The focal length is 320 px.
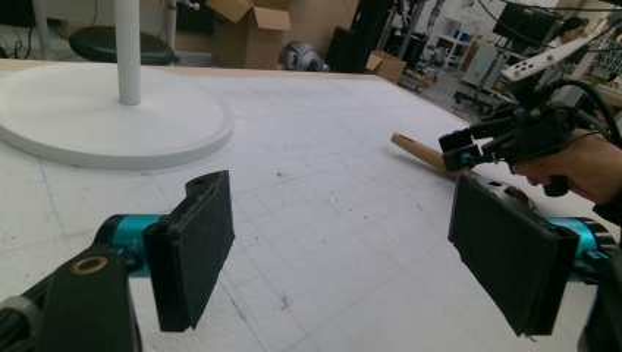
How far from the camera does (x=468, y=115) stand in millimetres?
3133

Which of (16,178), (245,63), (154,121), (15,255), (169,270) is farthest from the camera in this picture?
(245,63)

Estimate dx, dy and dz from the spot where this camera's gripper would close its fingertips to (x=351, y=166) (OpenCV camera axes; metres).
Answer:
(0.036, -0.018, 0.246)

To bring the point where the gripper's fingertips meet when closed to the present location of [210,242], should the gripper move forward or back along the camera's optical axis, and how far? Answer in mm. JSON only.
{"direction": "back", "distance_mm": 31}

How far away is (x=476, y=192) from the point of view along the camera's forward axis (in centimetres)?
9.0

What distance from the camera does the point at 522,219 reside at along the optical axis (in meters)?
0.07

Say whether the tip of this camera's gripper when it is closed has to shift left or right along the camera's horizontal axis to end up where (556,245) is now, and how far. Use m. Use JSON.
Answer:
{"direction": "right", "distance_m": 0.040}

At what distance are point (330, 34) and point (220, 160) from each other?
3201mm

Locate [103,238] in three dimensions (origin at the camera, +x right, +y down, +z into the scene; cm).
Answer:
(-4.9, 1.5, 7.5)

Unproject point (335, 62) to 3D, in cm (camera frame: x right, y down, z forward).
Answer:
(23.8, -112.4, 315.1)

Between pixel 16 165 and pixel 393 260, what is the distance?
0.938 feet

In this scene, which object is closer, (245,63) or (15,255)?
(15,255)

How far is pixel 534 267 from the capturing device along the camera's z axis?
6.7 centimetres

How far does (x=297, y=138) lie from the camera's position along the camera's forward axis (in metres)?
0.38

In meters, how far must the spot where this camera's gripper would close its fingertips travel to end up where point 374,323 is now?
0.12

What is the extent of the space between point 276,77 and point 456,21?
4.89 metres

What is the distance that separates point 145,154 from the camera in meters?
0.26

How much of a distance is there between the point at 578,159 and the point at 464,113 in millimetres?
3108

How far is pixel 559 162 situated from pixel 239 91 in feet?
1.31

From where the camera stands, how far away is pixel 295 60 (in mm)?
2485

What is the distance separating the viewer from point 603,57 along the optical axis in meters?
2.81

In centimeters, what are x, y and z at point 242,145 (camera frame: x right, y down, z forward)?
(-7.1, -3.1, 33.1)

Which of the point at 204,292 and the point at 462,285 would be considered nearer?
the point at 204,292

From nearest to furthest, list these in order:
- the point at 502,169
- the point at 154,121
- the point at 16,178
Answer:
the point at 16,178
the point at 154,121
the point at 502,169

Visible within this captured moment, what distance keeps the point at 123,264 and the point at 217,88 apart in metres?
0.41

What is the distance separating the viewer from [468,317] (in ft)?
0.73

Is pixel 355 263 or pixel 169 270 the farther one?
pixel 355 263
